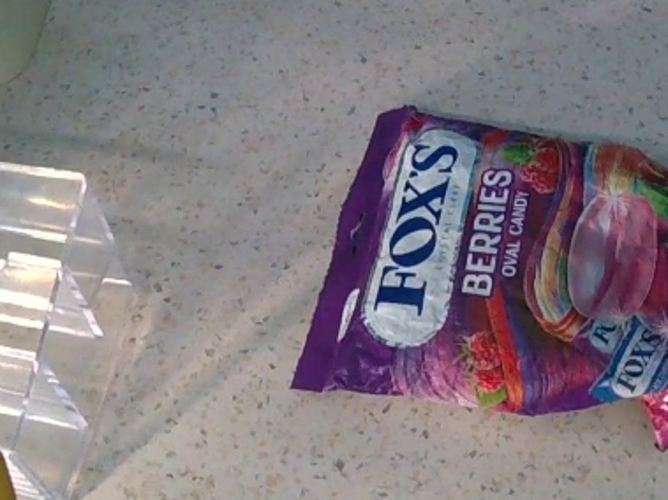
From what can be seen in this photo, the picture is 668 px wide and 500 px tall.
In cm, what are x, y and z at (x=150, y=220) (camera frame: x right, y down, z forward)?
(-8.6, -1.4, 32.4)

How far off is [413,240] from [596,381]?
0.084 m

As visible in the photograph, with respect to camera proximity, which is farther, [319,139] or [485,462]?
[319,139]

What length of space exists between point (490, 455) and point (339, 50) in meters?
0.210

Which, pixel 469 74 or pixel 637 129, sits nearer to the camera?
pixel 637 129

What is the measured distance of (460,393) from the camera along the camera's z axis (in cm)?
25.1

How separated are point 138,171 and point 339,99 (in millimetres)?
105

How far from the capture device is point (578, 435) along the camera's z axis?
262 mm

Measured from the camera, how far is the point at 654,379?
229mm

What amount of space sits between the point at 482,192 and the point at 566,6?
5.70 inches

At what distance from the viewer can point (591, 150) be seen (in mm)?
271

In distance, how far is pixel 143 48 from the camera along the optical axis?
14.53 inches

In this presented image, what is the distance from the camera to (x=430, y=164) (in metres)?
0.283

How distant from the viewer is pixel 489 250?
0.257 m

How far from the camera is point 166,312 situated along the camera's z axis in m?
0.303

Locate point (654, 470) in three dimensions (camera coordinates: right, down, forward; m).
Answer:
(0.118, 0.081, 0.253)

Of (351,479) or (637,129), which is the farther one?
(637,129)

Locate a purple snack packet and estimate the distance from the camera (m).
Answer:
(534,282), 0.248 m
